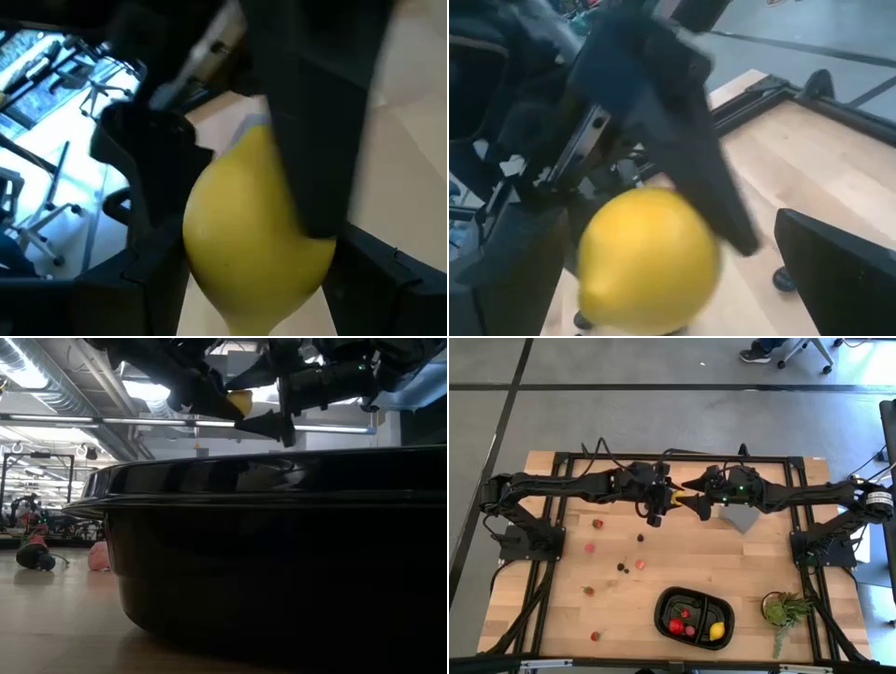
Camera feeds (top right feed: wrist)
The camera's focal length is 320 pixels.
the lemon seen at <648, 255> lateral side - Left.
